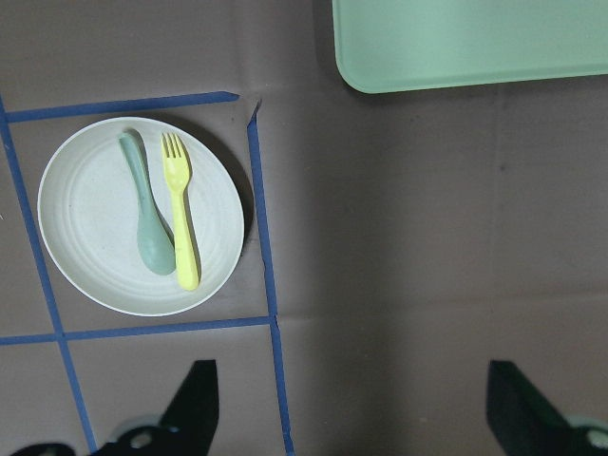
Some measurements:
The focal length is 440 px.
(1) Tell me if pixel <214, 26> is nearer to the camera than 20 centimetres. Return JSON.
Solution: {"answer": false}
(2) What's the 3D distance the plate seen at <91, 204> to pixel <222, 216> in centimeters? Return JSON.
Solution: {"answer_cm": 13.5}
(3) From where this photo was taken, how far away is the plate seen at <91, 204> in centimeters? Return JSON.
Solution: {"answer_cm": 45.1}
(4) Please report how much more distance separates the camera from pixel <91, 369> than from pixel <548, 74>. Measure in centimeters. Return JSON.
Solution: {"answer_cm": 9.5}
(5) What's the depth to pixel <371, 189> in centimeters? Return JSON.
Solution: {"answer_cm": 44.8}
